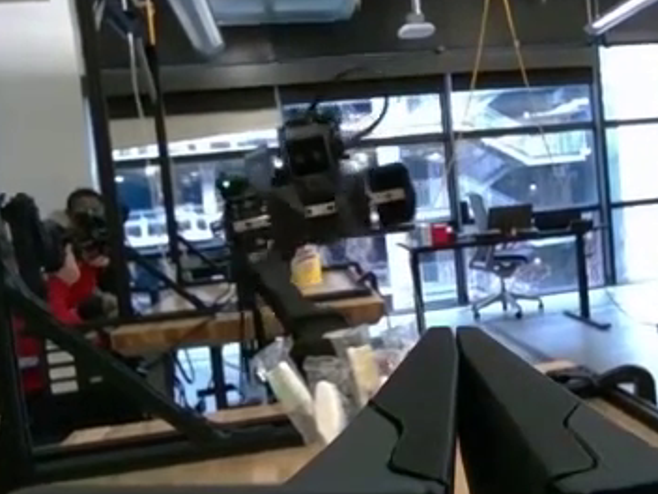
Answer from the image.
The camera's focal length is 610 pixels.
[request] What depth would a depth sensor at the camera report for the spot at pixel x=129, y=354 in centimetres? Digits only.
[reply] 175
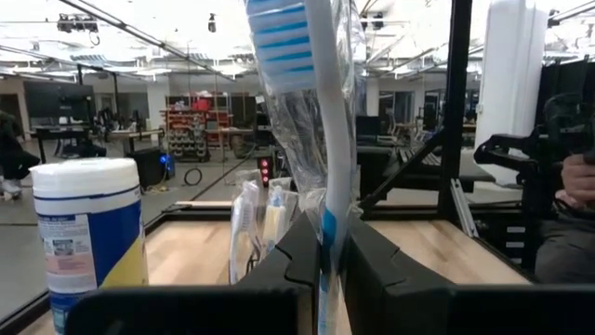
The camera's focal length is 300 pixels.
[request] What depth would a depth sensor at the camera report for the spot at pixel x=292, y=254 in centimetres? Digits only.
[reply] 7
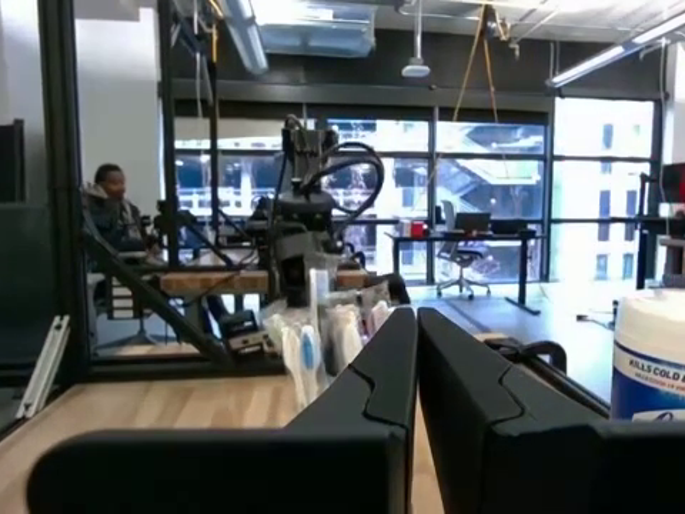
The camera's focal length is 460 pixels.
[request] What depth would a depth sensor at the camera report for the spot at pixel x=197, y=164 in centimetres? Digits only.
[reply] 397
